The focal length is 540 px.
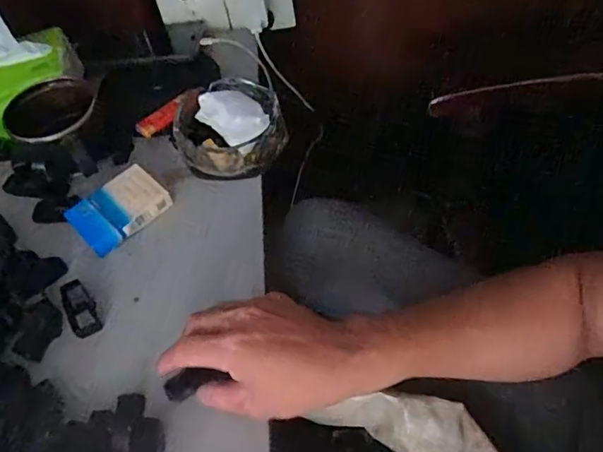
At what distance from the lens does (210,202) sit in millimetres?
547

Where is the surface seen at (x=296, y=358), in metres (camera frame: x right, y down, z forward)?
(-0.004, 0.092, 0.374)

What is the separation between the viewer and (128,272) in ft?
1.674

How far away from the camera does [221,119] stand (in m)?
0.552

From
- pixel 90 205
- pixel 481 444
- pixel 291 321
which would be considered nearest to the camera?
pixel 291 321

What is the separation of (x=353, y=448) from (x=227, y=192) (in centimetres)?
27.1

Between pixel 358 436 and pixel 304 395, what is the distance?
138 mm

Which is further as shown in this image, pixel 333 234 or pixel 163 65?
pixel 163 65

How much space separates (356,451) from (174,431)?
16.5 cm

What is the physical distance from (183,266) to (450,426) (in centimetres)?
28.0

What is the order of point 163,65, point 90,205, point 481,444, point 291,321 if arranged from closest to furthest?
1. point 291,321
2. point 481,444
3. point 90,205
4. point 163,65

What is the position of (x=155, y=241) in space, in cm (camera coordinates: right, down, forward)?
(-14.2, 1.5, 52.8)

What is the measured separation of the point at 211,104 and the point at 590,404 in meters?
0.447

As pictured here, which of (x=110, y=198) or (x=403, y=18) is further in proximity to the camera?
(x=403, y=18)

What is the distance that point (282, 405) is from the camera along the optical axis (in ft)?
1.249

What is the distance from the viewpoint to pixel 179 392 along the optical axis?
1.375ft

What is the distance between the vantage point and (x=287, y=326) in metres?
0.386

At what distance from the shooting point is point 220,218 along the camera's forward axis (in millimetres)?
541

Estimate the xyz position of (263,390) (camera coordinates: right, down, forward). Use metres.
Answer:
(-0.026, 0.115, 0.377)

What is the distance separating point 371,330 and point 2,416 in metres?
0.287

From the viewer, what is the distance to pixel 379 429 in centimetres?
48.2

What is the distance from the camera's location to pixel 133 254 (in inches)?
20.47
